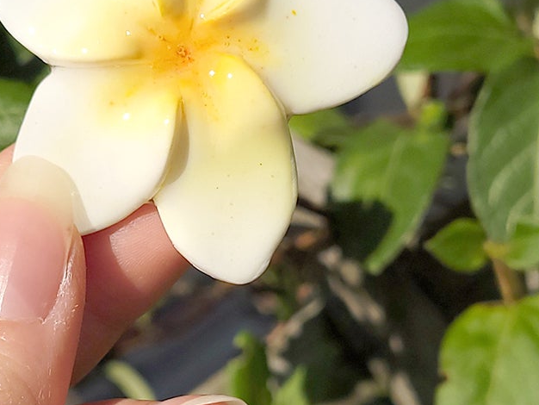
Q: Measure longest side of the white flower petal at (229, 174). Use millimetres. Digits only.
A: 33
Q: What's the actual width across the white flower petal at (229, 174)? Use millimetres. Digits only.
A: 19
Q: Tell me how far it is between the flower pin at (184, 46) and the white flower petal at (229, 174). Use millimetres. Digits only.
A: 21
